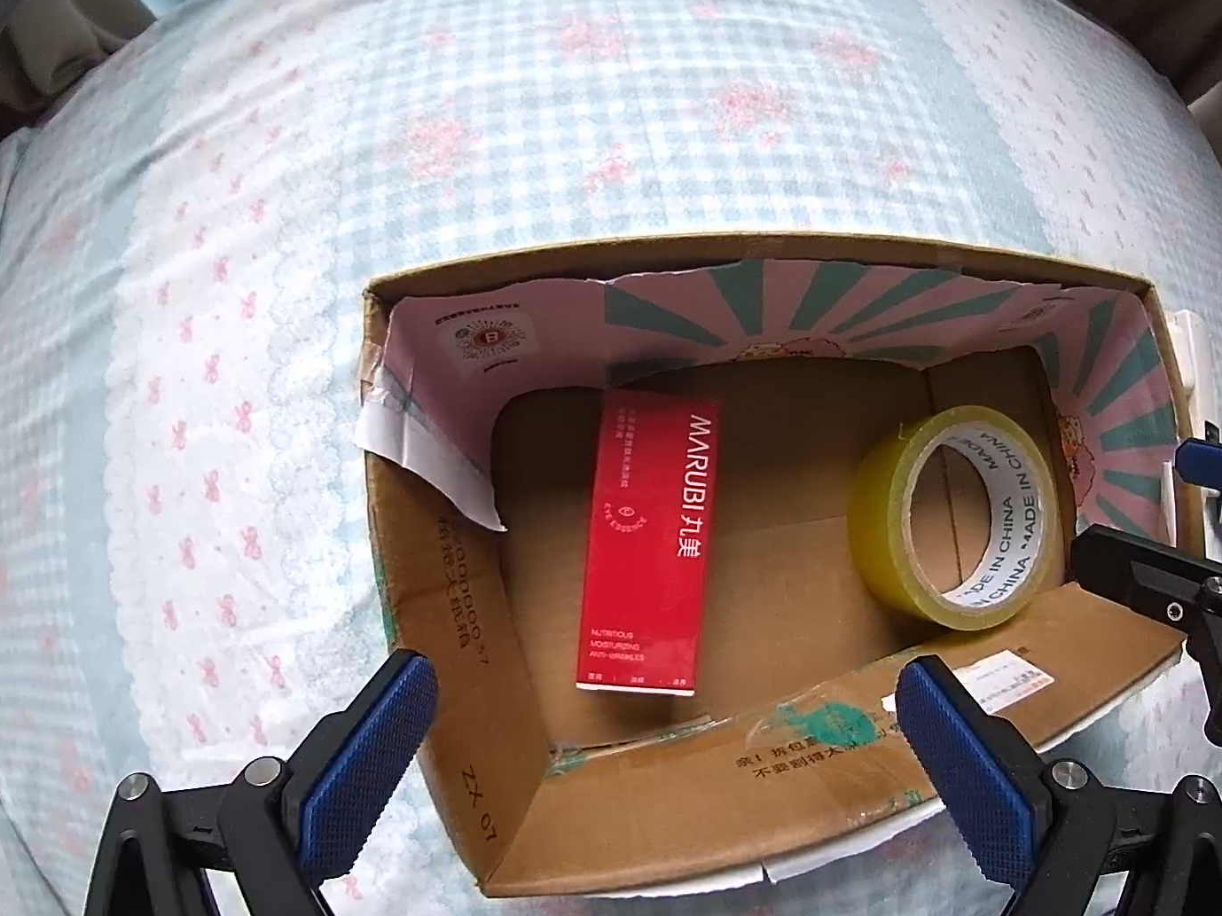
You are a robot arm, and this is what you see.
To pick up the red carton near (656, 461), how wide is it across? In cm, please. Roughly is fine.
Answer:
approx. 4 cm
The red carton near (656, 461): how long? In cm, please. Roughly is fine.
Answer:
approx. 9 cm
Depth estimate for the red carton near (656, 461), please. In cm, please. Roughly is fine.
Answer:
approx. 17 cm
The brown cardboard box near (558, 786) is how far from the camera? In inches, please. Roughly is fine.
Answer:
approx. 7 in
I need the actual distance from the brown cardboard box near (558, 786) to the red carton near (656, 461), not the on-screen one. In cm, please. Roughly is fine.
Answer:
approx. 12 cm
